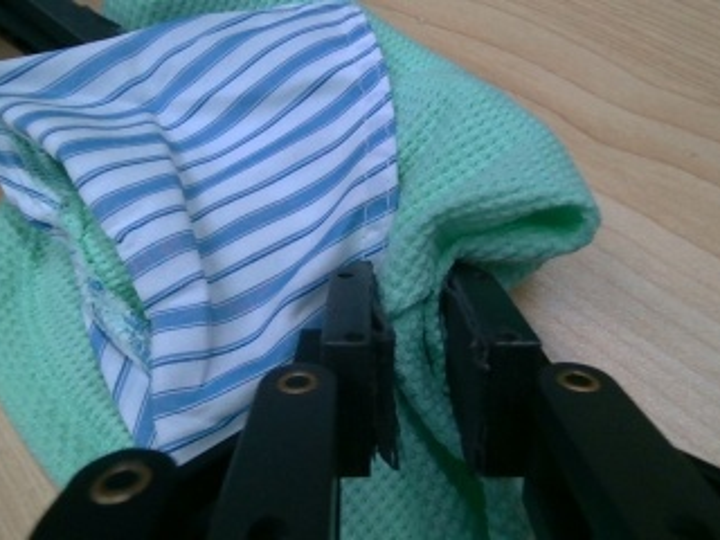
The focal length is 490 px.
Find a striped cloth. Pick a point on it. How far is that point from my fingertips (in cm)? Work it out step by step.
Where the fingertips would meet: at (404, 298), depth: about 11.2 cm
Striped cloth: at (205, 122), depth: about 10.9 cm
Forward = object depth - fingertip depth = 10.9 - 11.2 = -0.3 cm
Right of the fingertips: about -4.5 cm
Down from the fingertips: about -4.0 cm
Distance = sqrt(forward^2 + right^2 + down^2) = sqrt((-0.3)^2 + (-4.5)^2 + (-4.0)^2) = 6.0 cm
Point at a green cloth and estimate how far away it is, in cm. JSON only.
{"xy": [498, 210], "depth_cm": 8.3}
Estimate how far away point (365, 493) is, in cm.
8.1
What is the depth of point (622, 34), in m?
0.15
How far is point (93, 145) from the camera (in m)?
0.10
